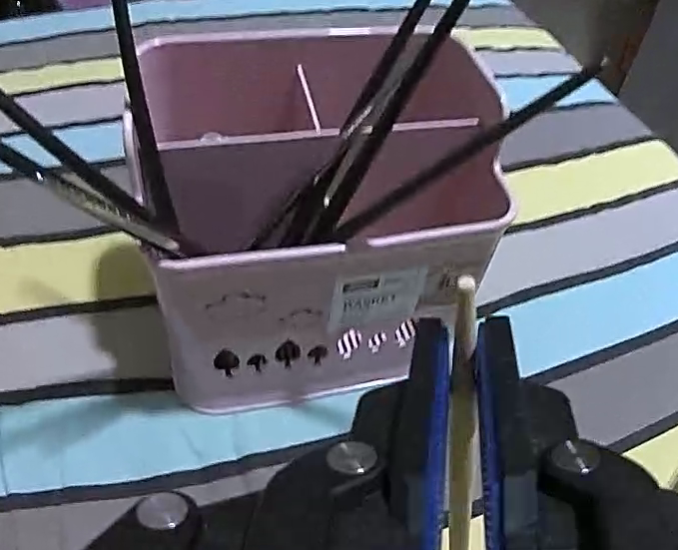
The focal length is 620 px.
I need to know which of the surface at (x=270, y=57) and the surface at (x=614, y=461) is farther from the camera.
Answer:
surface at (x=270, y=57)
The surface at (x=339, y=482) further away than the surface at (x=655, y=308)? Write 1 for yes and 0 for no.
Answer:
0
What's the distance to the surface at (x=332, y=168) from the camera position, in m?
Answer:
0.229
Give me the range from the camera to the surface at (x=416, y=538). (in m)
Answer:
0.076
The surface at (x=161, y=279) and the surface at (x=614, y=461): distance, in m?
Answer:
0.170
